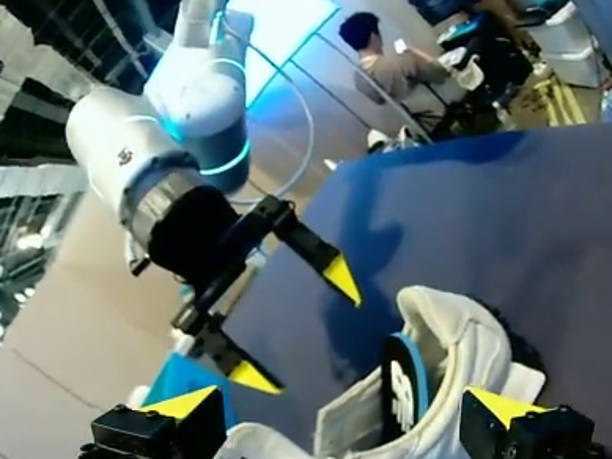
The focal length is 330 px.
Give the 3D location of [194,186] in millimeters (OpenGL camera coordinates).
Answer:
(-72, 29, -206)

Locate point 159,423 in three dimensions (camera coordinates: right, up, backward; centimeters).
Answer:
(-3.8, -4.7, -6.8)

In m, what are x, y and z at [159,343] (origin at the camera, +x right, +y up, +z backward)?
(-1.164, -0.849, -2.315)

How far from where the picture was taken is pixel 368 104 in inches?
82.06

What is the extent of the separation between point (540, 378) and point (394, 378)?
10.9 centimetres

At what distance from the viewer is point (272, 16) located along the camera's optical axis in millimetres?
1526

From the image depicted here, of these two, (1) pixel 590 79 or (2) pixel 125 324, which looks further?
(2) pixel 125 324

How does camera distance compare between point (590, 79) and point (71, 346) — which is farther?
point (71, 346)

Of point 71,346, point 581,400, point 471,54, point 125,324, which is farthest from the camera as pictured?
point 125,324

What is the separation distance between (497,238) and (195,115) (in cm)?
35.2

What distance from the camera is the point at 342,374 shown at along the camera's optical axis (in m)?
0.385

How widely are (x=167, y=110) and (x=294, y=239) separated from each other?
0.217m

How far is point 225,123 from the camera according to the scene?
1.166 ft

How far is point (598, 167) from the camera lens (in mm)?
239

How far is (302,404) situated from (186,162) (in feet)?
1.100

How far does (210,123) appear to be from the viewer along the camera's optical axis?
1.133 ft

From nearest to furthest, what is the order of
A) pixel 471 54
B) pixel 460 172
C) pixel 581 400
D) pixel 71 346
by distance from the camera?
pixel 581 400, pixel 460 172, pixel 471 54, pixel 71 346

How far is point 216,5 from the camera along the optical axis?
0.503 metres

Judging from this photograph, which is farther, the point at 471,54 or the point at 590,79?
the point at 471,54

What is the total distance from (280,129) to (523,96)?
1661 millimetres

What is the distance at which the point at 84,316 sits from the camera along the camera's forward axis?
208.6 centimetres

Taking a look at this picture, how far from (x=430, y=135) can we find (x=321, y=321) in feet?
5.968

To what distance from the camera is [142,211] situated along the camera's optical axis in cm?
19.9
